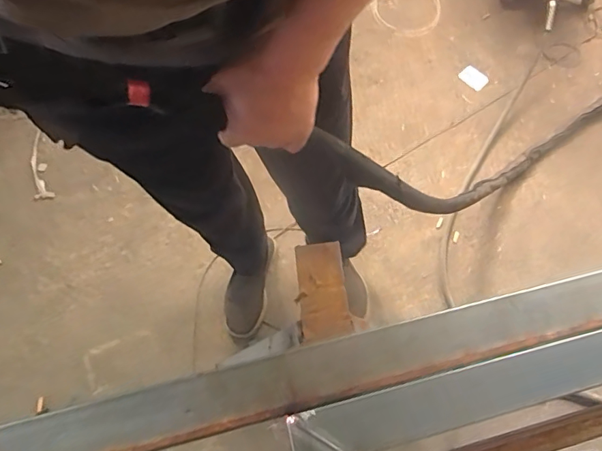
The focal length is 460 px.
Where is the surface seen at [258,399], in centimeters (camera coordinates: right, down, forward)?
(-2.8, 12.7, 34.9)

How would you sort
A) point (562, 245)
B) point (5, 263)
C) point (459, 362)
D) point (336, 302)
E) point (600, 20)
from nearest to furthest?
point (459, 362) < point (336, 302) < point (562, 245) < point (5, 263) < point (600, 20)

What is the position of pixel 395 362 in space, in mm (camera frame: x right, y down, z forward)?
(74, 105, 352)

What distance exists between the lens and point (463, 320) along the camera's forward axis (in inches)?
14.15

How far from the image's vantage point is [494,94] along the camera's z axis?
4.409 feet

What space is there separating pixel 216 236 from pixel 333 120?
0.450 metres

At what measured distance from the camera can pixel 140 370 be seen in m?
1.138

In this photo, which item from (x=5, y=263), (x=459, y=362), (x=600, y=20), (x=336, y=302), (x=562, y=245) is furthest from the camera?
(x=600, y=20)

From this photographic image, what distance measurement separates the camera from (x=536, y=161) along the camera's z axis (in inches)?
49.04

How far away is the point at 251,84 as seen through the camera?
454 mm

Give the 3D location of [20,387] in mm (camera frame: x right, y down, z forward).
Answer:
(-621, 366, 1155)

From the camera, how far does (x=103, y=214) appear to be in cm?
131.1

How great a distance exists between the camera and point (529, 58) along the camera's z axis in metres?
1.354

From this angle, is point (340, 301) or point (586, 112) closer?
point (340, 301)

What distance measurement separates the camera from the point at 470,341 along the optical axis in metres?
0.353

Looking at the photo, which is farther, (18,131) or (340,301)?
(18,131)

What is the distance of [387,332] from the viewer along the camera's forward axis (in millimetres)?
361

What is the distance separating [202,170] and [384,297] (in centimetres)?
66.3

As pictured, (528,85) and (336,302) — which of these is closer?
(336,302)

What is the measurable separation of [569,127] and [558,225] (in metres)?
0.324

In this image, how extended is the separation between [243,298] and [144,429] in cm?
80.1

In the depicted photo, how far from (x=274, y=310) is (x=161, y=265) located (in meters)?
0.310

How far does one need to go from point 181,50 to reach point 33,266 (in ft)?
3.355
